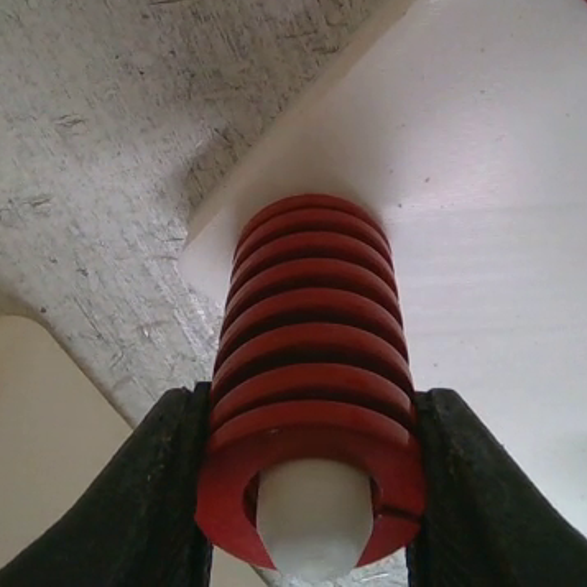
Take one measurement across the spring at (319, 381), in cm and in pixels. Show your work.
Actual span ≈ 2.6 cm
Edges: (212, 381), (411, 381)
Apparent span = 411 - 212 = 199 px
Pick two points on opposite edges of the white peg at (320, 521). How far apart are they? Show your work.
Actual span ≈ 1.3 cm
Edges: (257, 521), (372, 521)
Apparent span = 372 - 257 = 115 px
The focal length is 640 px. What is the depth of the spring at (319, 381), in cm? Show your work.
Distance = focal length · actual span / apparent span = 640 · 2.6 / 199 = 8.4 cm
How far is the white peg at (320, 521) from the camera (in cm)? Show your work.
Distance = focal length · actual span / apparent span = 640 · 1.3 / 115 = 7.2 cm
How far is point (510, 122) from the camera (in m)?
0.11
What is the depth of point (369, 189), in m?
0.12
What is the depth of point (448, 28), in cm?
10.6
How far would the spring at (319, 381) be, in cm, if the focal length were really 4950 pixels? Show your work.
Distance = focal length · actual span / apparent span = 4950 · 2.6 / 199 = 64.7 cm
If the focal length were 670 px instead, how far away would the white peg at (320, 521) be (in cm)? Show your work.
Distance = focal length · actual span / apparent span = 670 · 1.3 / 115 = 7.6 cm
